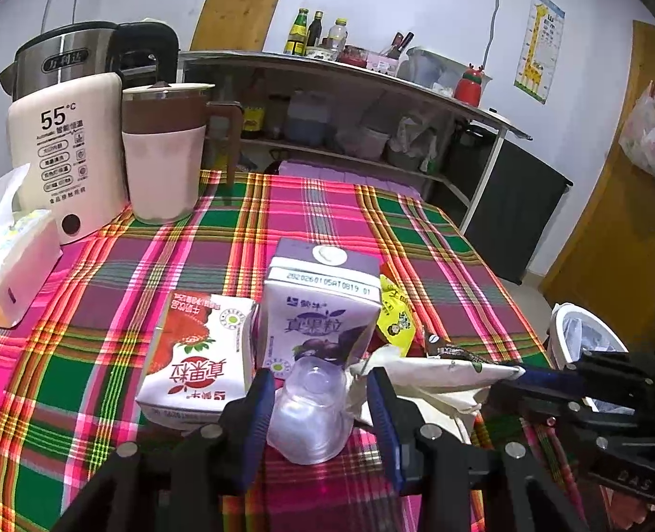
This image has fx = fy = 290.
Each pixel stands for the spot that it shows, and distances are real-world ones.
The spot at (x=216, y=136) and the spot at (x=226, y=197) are 85.5 cm apart.
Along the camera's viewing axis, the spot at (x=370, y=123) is 114.4 cm out.
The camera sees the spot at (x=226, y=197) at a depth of 31.8 cm.
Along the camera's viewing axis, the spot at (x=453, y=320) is 22.7 cm out.
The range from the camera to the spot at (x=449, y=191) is 111.6 cm.
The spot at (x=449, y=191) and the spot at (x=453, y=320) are 103.8 cm apart.
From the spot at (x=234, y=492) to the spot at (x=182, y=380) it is 6.0 cm.
